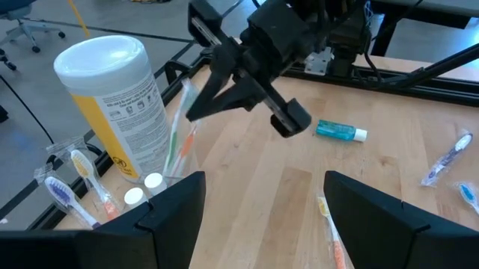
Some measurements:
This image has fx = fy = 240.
Q1. Side of the white canister located at (102,66) with respect to the end effector: left or right?
A1. left

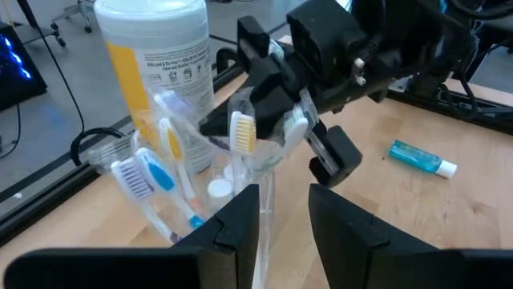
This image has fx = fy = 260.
Q2. Side of the round white container located at (154,29) with respect to the end effector: left or right?
A2. left

